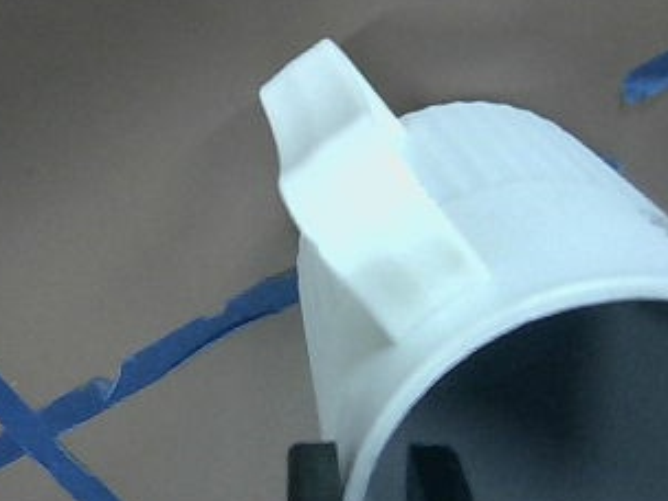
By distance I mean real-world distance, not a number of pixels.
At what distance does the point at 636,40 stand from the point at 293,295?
0.384 ft

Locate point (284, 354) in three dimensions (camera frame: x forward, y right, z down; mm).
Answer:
(305, -15, 31)

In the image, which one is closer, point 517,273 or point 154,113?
point 517,273

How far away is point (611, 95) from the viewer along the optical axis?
0.897 ft

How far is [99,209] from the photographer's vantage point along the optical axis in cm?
27.6

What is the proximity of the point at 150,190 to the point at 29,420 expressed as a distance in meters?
0.084

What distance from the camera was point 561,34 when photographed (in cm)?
26.4

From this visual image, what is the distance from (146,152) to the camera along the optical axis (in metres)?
0.269

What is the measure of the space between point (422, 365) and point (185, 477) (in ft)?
0.567

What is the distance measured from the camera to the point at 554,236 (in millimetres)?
188

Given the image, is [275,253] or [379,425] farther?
[275,253]

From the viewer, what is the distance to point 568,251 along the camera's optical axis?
0.182 metres

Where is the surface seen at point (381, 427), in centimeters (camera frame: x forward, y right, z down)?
(17.1, 0.8, 2.9)

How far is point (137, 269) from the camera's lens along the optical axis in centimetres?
28.6

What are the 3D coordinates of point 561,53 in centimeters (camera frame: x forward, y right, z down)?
(26.6, 6.0, -5.2)

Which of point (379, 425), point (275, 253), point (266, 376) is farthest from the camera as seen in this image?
point (266, 376)

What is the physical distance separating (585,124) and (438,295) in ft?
0.385

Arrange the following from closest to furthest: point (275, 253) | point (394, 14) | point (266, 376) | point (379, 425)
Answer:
point (379, 425), point (394, 14), point (275, 253), point (266, 376)

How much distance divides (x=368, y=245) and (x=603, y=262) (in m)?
0.041

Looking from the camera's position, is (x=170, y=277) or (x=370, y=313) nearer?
(x=370, y=313)

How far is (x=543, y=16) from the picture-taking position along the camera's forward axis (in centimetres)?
26.1

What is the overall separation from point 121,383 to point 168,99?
9.1 centimetres

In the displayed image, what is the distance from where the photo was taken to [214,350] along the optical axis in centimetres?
30.2
